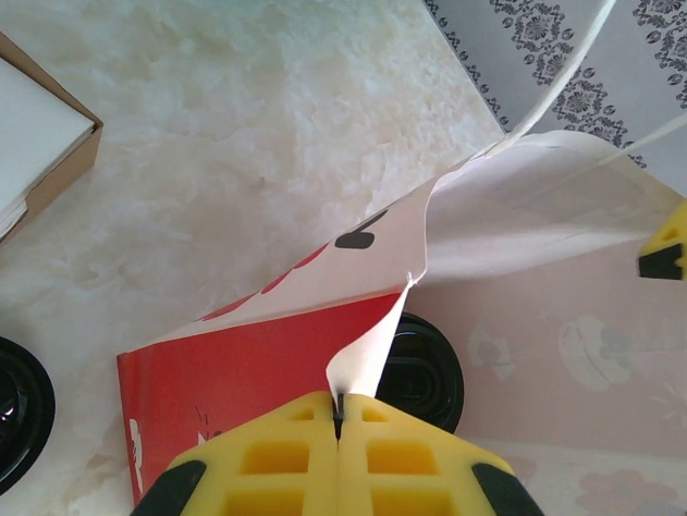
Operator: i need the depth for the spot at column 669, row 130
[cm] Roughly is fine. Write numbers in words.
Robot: fifty-seven centimetres
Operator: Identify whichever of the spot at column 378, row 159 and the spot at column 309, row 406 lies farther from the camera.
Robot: the spot at column 378, row 159
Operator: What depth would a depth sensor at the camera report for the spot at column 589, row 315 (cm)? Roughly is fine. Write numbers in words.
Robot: twenty-four centimetres
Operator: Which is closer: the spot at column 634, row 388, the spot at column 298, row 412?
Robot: the spot at column 298, row 412
